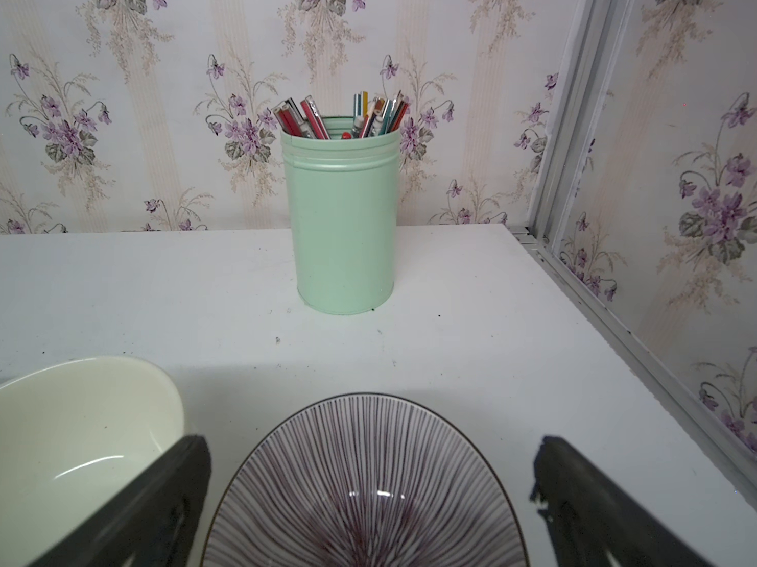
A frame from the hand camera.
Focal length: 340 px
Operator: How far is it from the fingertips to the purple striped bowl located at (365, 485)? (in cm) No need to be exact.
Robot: 9 centimeters
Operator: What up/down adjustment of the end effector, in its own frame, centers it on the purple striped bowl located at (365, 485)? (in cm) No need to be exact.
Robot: 8 centimeters down
